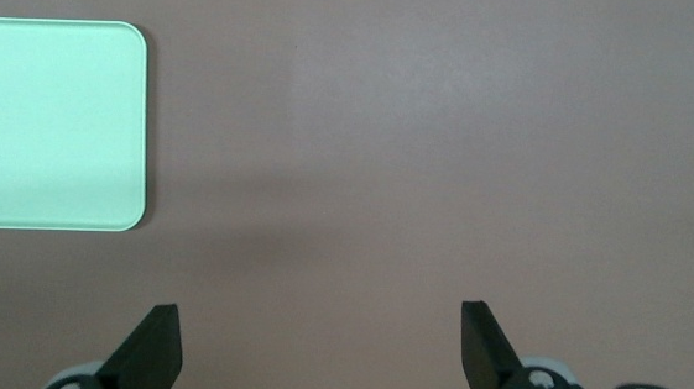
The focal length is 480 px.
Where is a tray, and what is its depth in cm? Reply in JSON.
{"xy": [51, 90], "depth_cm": 60.3}
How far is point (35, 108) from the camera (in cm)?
60.3
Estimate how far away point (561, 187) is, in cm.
62.1
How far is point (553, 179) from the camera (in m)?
0.620
